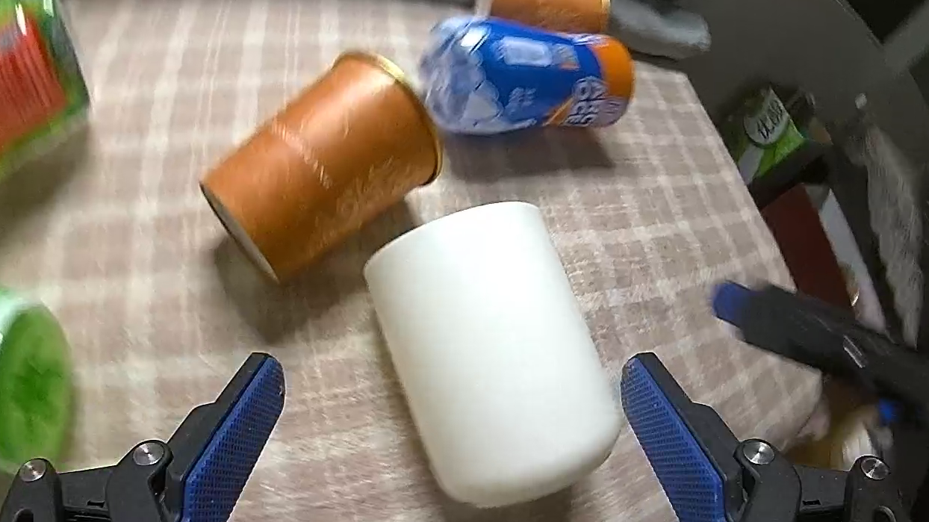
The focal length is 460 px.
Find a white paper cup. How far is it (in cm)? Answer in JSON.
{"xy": [512, 403], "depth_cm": 13.3}
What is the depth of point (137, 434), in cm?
13.7
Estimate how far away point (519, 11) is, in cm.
28.6
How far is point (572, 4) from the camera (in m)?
0.288
